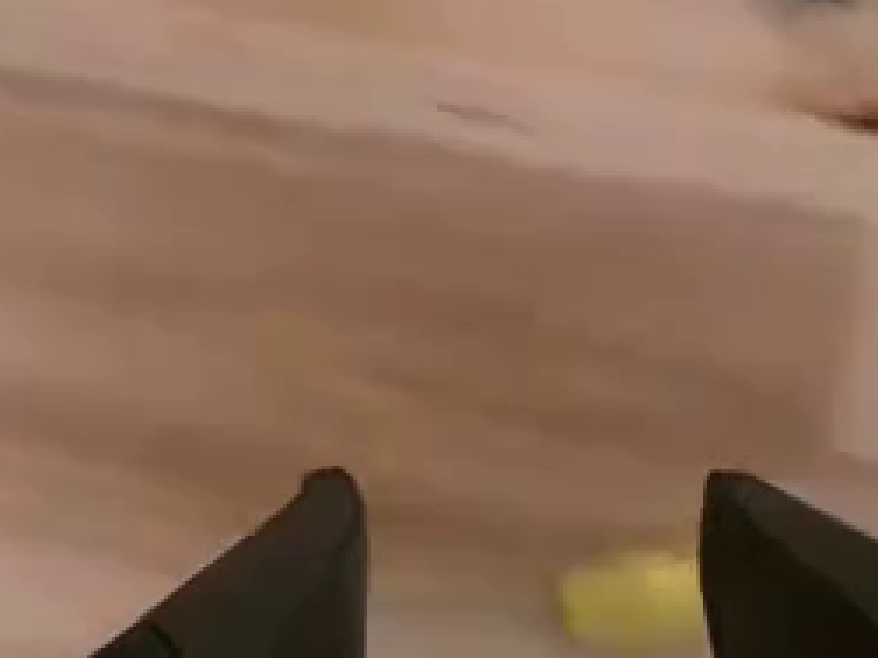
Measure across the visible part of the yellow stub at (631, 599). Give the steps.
Physical size ~ 1.5 cm
Opposite edges: (631, 551), (631, 652)
Apparent size = 652 - 551 = 101 px
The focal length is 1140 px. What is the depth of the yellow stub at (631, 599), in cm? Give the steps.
Distance = focal length * physical size / apparent size = 1140 * 1.5 / 101 = 16.9 cm
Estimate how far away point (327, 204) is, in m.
0.155
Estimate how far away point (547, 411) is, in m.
0.161
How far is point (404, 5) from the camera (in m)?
0.154
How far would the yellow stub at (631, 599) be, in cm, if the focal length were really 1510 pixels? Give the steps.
Distance = focal length * physical size / apparent size = 1510 * 1.5 / 101 = 22.4 cm
